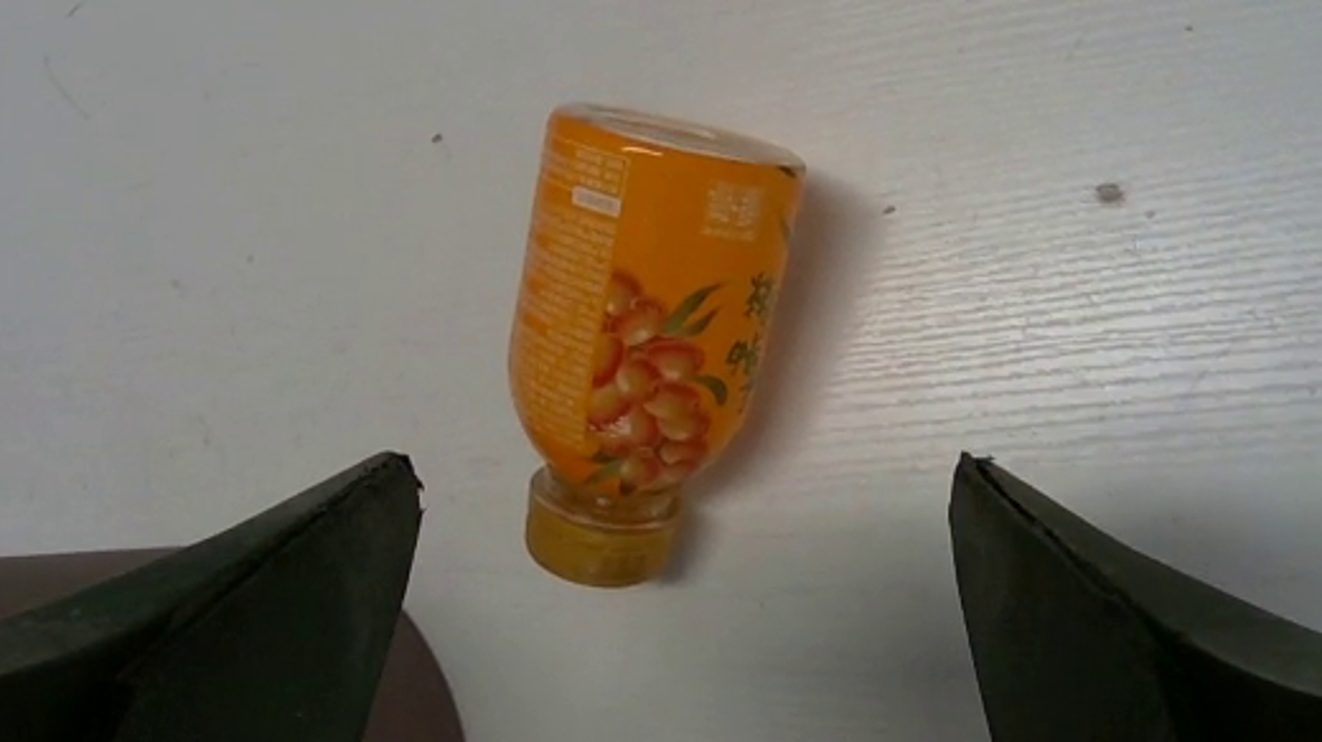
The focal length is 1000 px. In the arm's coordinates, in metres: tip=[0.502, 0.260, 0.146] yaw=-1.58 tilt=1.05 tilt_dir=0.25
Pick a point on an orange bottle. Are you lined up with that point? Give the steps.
Orange bottle: pixel (659, 235)
Going straight down, the gripper lands at: (890, 480)
Gap right in the image ≈ -0.032 m
Gap up in the image ≈ 0.053 m
Image right, in the arm's axes = (cos(yaw), sin(yaw)) = (cos(-1.58), sin(-1.58)) = (-0.009, -1.000)
Image up, in the arm's axes = (-sin(yaw), cos(yaw)) = (1.000, -0.009)
Move = gap right × image right + gap up × image up = -0.032 × (-0.009, -1.000) + 0.053 × (1.000, -0.009) = (0.053, 0.032) m
New position = tip + move = (0.502, 0.260) + (0.053, 0.032) = (0.555, 0.292) m
Distance to move = √(0.053² + 0.032²) = 0.062 m
Lined up (within 0.02 m)? 0.062 ≥ 0.02, so no
